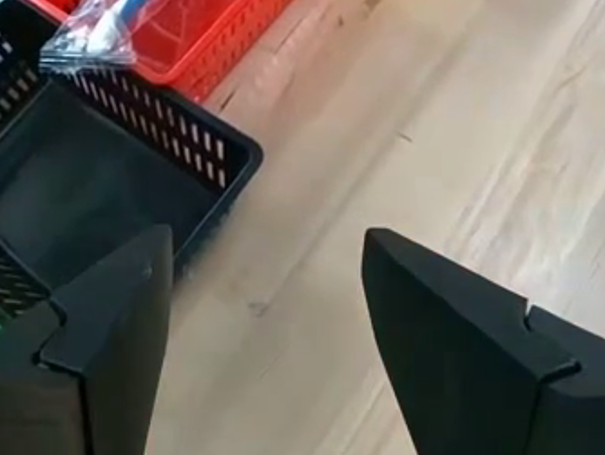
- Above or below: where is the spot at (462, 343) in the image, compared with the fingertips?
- Below.
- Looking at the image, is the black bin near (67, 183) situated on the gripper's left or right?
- Left.
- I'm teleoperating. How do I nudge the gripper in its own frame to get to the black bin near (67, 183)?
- 8.5 cm to the left, then 5.6 cm down, then 17.6 cm forward.
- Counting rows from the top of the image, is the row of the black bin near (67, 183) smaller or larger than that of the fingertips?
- Smaller.
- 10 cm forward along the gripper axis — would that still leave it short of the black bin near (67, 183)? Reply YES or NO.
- YES.
